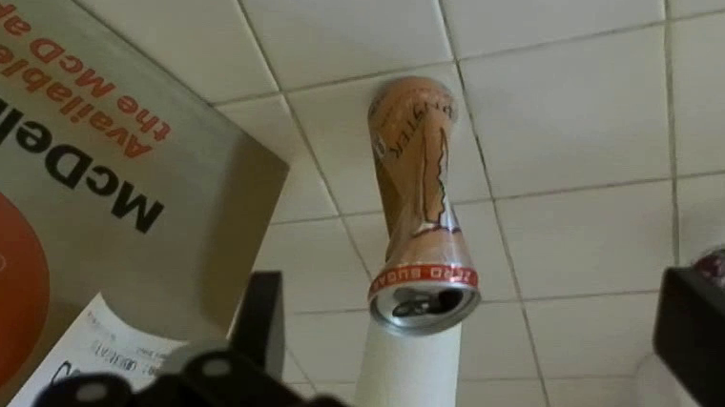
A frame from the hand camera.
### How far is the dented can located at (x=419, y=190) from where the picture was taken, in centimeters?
about 35.1 cm

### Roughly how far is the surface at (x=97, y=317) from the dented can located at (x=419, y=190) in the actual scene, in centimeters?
about 17.0 cm

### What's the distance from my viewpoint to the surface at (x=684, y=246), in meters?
about 0.485 m

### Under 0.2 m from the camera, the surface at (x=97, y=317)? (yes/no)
no

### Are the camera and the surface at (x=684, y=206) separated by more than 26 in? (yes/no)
no

